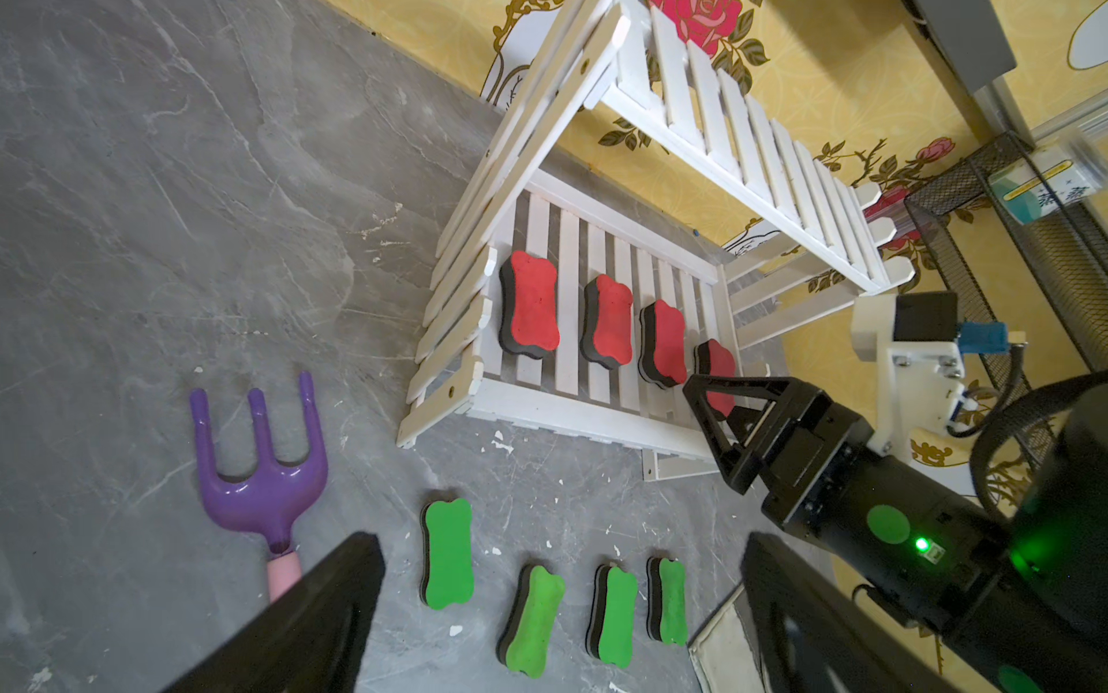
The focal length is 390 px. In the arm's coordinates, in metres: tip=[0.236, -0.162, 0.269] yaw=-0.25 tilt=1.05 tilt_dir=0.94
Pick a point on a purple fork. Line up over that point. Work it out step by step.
Purple fork: at (259, 503)
Going straight down, the gripper lands at: (367, 547)
Gap right in the picture ≈ -0.075 m
Gap up in the picture ≈ 0.025 m
Picture right, in the arm's axes = (cos(yaw), sin(yaw)) = (cos(-0.25), sin(-0.25)) = (0.969, -0.247)
Picture up, in the arm's axes = (-sin(yaw), cos(yaw)) = (0.247, 0.969)
Move = gap right × picture right + gap up × picture up = -0.075 × (0.969, -0.247) + 0.025 × (0.247, 0.969) = (-0.066, 0.043) m
Goal = tip + move = (0.236, -0.162) + (-0.066, 0.043) = (0.170, -0.119) m
Length of the move = √((-0.066)² + 0.043²) = 0.079 m
Already lined up (within 0.02 m)? 0.079 ≥ 0.02, so no
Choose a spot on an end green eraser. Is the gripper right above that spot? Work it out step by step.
End green eraser: at (667, 626)
Going straight down, the gripper lands at: (367, 547)
Gap right in the picture ≈ 0.292 m
Gap up in the picture ≈ -0.068 m
Picture right, in the arm's axes = (cos(yaw), sin(yaw)) = (cos(-0.25), sin(-0.25)) = (0.969, -0.247)
Picture up, in the arm's axes = (-sin(yaw), cos(yaw)) = (0.247, 0.969)
Move = gap right × picture right + gap up × picture up = 0.292 × (0.969, -0.247) + (-0.068) × (0.247, 0.969) = (0.266, -0.138) m
Goal = tip + move = (0.236, -0.162) + (0.266, -0.138) = (0.502, -0.300) m
Length of the move = √(0.266² + (-0.138)²) = 0.300 m
Lined up (within 0.02 m)? 0.300 ≥ 0.02, so no
